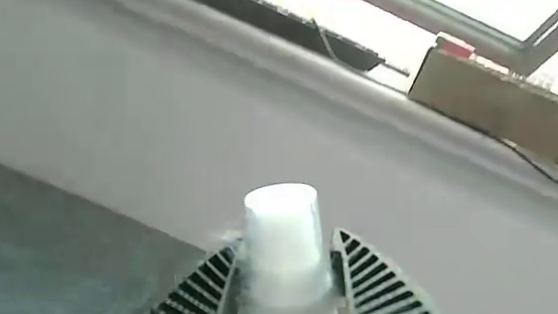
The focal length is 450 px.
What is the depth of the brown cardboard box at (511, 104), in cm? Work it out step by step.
Actual span ≈ 5.3 cm
Edges: (498, 137), (521, 81)
Span in the image = √((521 − 498)² + (137 − 81)²) = 61 px
Distance = focal length × actual span ÷ span in the image = 450 × 5.3 ÷ 61 = 39.1 cm
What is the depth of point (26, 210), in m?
0.489
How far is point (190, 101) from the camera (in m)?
0.481
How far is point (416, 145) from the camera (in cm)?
46.7
